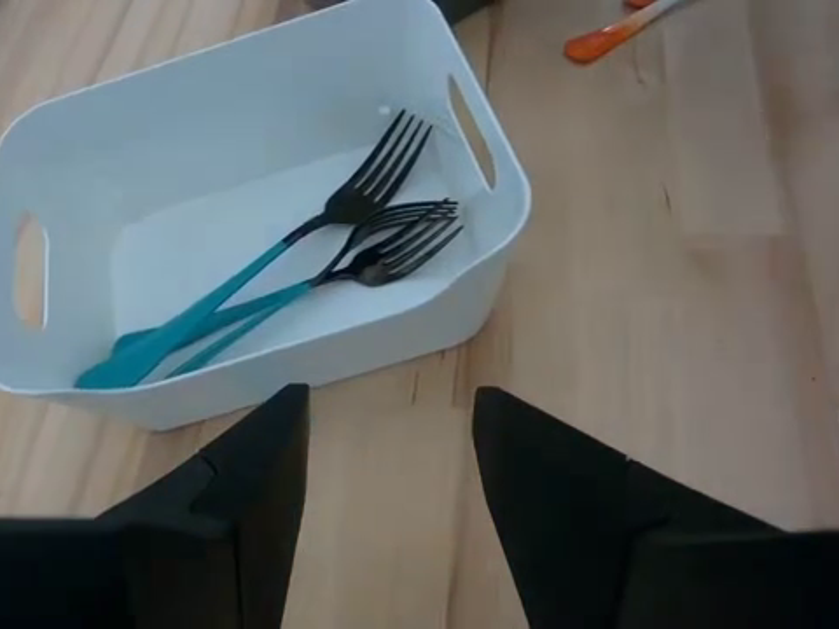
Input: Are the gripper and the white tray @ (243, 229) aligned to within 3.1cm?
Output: No
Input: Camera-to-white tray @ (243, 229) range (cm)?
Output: 29.2cm
